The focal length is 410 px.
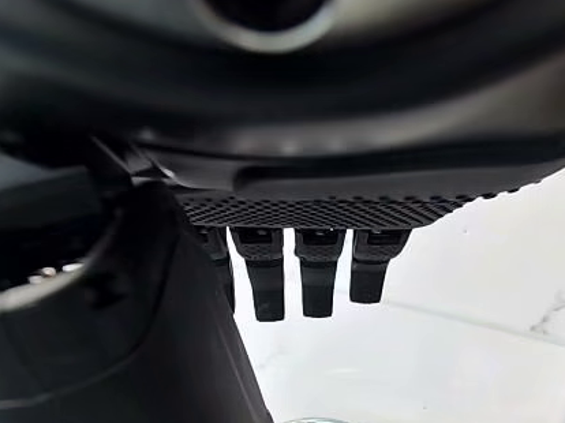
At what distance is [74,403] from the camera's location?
1.86 inches

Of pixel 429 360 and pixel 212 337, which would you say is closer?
pixel 212 337

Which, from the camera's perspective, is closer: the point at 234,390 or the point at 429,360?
the point at 234,390

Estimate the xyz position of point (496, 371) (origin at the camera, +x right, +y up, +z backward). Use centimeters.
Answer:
(21.7, -16.2, -38.9)

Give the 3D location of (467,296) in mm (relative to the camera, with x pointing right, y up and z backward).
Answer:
(188, -87, -402)

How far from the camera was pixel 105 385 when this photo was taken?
0.048 meters

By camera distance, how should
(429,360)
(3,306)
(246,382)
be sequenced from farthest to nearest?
(429,360), (246,382), (3,306)

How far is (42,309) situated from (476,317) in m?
0.429

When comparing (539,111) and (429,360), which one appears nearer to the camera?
(539,111)

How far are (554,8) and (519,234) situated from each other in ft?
1.331

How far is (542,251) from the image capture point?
390 millimetres

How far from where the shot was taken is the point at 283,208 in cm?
7.2

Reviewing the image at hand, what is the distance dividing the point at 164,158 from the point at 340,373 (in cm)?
41.5

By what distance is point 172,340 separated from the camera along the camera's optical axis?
5.4 cm

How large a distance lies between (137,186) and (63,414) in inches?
1.20

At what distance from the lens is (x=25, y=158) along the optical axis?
2.03 inches

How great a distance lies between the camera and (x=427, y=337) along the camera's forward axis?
40.7 cm

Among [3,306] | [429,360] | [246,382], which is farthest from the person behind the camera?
[429,360]

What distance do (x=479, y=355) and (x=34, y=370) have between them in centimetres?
43.6

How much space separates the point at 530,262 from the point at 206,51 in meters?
0.432

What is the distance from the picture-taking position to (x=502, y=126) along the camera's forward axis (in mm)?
57

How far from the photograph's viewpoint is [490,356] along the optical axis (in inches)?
15.39

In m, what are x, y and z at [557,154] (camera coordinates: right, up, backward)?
(0.040, 0.008, -0.060)
